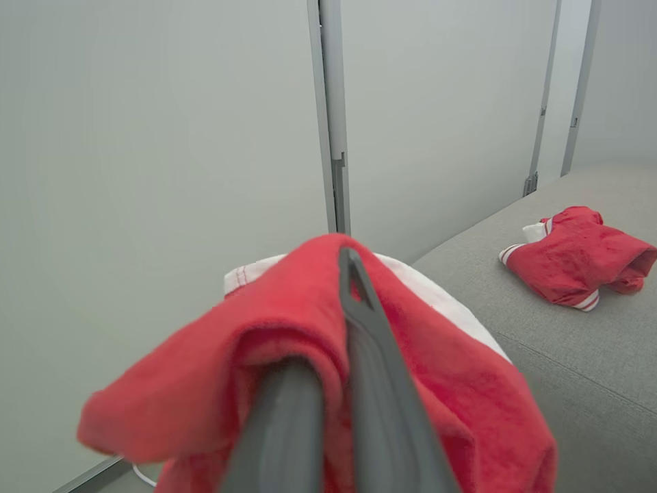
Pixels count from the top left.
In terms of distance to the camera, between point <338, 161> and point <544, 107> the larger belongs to point <544, 107>.
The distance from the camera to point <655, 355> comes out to three hundred forty-five millimetres.
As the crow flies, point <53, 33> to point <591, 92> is one thousand six hundred five millimetres.
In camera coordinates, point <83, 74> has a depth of four hundred thirty-six millimetres.
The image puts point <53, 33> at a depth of four hundred three millimetres.
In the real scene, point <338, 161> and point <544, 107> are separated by one thousand one hundred thirty-one millimetres, point to point.
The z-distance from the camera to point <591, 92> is one thousand one hundred ninety-three millimetres.
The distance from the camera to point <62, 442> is five hundred sixty-two millimetres.
